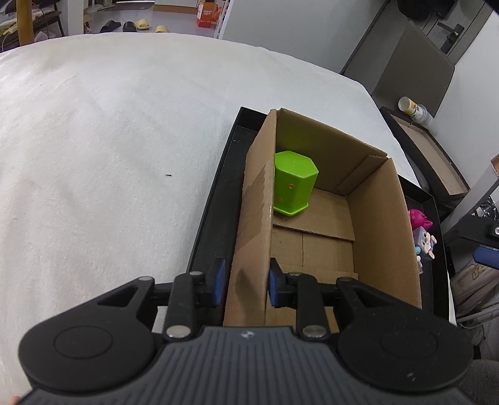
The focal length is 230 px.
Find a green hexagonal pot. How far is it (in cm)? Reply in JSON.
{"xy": [292, 183], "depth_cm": 21.0}
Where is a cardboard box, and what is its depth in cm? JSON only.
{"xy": [379, 224], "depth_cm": 21.7}
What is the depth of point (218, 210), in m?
0.231
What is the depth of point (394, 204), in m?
0.201
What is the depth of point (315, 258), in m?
0.233
